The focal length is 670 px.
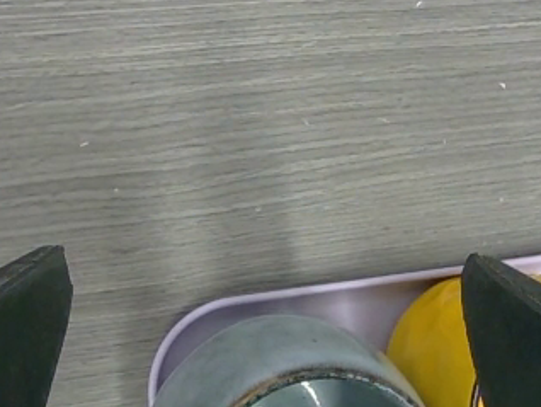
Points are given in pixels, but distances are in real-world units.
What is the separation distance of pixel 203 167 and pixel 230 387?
10.9 centimetres

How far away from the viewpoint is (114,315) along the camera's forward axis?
265 millimetres

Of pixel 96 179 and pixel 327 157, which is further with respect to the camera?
pixel 327 157

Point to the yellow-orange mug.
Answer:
(443, 339)

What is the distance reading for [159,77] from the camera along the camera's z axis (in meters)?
0.274

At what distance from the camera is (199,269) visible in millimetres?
272

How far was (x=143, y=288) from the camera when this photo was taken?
267mm

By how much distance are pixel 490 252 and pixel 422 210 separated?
0.038 metres

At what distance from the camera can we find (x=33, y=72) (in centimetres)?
26.4

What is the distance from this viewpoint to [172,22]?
0.906 feet

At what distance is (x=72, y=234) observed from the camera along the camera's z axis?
263mm

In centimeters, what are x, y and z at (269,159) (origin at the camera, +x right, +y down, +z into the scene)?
(0.0, -1.9, 28.1)

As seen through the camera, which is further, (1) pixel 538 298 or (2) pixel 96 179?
(2) pixel 96 179

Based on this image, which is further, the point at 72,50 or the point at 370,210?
the point at 370,210

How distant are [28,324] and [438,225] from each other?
0.208 meters

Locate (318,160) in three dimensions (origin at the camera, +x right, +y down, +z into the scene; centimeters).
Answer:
(2.1, -1.8, 28.5)

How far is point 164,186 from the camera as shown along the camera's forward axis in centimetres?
27.2

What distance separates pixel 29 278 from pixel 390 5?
22.2 centimetres
